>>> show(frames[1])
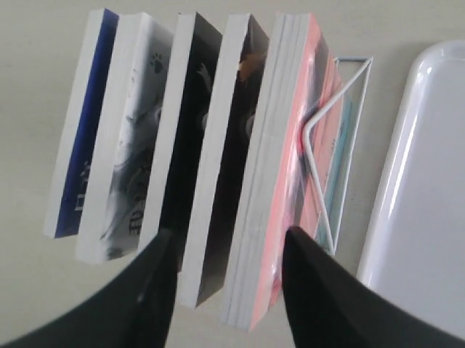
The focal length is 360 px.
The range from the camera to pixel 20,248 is 54.7cm.
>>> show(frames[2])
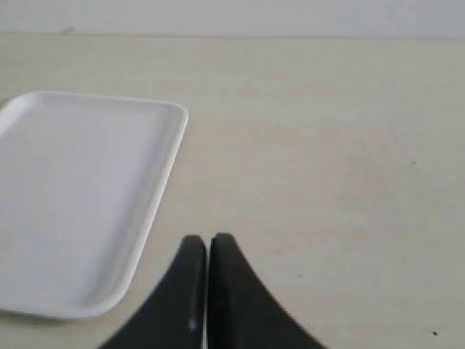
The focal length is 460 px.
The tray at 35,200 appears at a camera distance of 37.8cm.
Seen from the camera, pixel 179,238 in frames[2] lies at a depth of 35.2cm.
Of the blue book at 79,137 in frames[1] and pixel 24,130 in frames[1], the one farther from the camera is pixel 24,130 in frames[1].
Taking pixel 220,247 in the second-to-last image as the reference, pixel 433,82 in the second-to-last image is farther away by 12.7cm.
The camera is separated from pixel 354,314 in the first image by 7.1cm.
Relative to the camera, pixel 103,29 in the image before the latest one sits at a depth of 22.4cm.
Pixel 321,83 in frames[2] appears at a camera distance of 55.1cm.
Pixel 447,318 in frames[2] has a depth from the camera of 30.8cm.
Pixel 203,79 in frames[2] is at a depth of 55.4cm.
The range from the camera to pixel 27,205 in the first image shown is 54.7cm.
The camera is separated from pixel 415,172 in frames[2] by 42.1cm.
